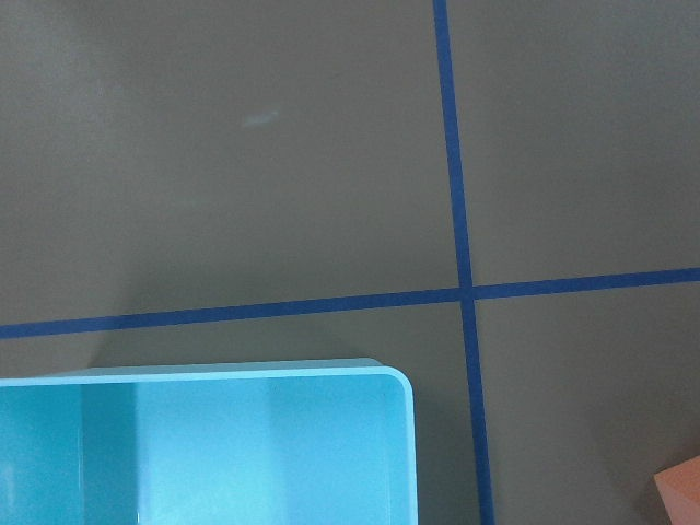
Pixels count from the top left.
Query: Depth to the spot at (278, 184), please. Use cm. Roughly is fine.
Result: 38 cm
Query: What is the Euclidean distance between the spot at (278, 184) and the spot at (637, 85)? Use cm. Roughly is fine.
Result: 28 cm
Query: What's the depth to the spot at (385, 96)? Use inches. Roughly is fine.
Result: 15 in
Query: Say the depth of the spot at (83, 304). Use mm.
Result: 382 mm
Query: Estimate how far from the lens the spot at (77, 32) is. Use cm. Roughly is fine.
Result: 39 cm
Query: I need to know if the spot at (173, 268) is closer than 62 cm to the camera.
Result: Yes
